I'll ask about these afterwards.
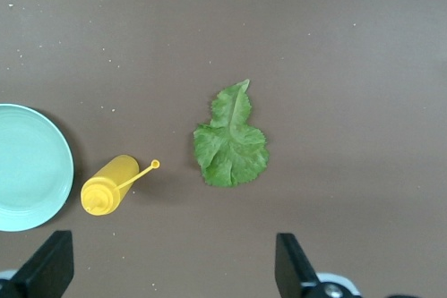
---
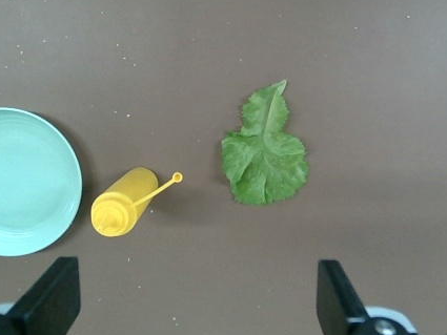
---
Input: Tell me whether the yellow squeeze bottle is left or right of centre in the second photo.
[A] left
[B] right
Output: [A] left
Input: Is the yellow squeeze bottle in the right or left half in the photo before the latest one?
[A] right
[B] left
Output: [B] left
